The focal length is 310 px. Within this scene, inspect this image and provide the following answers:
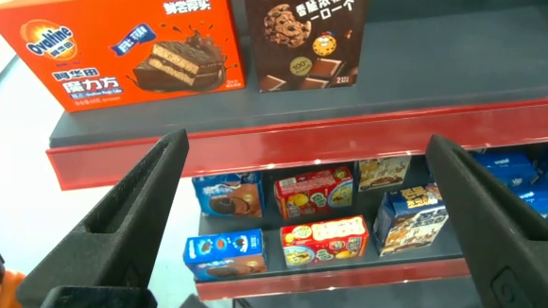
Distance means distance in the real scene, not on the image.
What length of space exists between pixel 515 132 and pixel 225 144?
0.173 m

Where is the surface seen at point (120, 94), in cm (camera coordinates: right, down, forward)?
(-9.3, -3.6, 19.2)

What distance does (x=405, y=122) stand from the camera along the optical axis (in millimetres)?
175

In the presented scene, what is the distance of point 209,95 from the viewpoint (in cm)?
19.4

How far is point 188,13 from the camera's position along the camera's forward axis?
0.516 feet

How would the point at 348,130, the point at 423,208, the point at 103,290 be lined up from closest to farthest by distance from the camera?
the point at 103,290, the point at 348,130, the point at 423,208

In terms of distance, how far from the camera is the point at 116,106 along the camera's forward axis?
197 millimetres

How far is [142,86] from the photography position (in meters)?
0.189

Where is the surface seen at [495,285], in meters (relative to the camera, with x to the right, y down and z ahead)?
(0.060, 0.036, 0.081)

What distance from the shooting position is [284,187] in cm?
41.5

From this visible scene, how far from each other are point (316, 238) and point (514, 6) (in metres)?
0.294

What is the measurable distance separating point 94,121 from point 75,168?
0.031 m

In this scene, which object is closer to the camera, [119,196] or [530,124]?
[119,196]

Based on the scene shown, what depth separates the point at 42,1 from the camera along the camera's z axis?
0.154 metres

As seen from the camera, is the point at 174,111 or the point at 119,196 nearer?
the point at 119,196

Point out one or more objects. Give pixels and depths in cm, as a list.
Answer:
- orange wafer box (131, 43): 16.8 cm
- brown cookie box (305, 34): 16.1 cm

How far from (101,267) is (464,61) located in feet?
0.742

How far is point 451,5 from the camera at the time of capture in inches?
9.78
